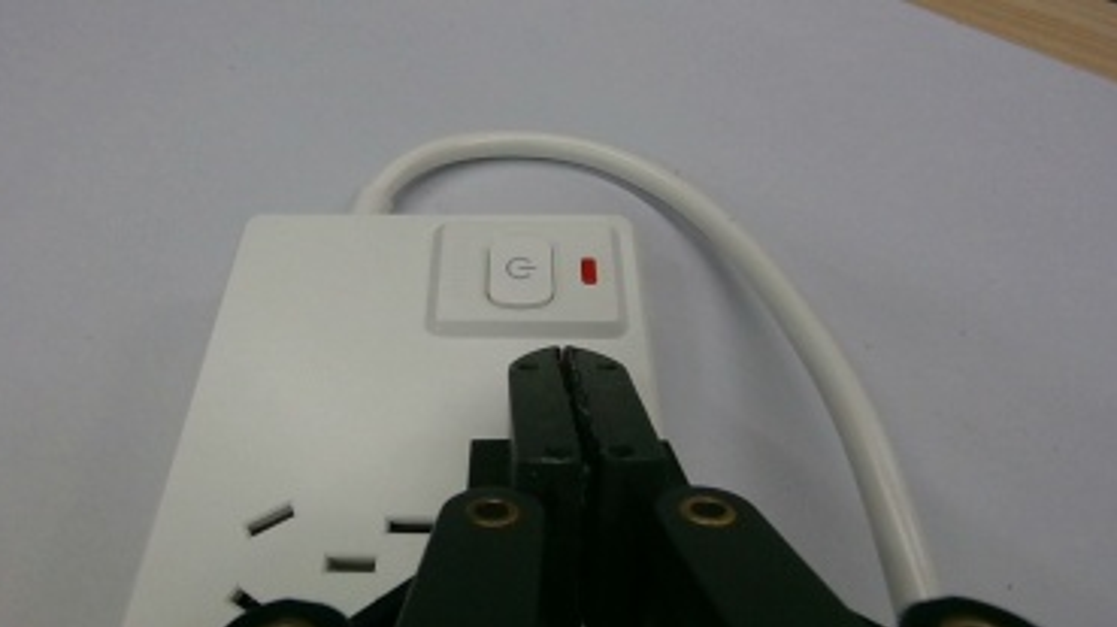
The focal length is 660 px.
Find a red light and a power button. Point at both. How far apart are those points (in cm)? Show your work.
Red light: at (591, 274), depth ≈ 13.1 cm
Power button: at (519, 274), depth ≈ 13.0 cm
Offset in the image plane ≈ 1.4 cm
Depth offset = 13.1 - 13.0 = 0.1 cm
Distance = √(offset in the image plane² + depth offset²) = √(1.4² + 0.1²) = 1.4 cm
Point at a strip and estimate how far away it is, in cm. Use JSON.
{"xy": [319, 377], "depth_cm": 12.0}
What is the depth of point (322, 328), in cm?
12.6
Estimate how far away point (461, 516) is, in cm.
6.9
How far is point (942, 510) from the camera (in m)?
0.131
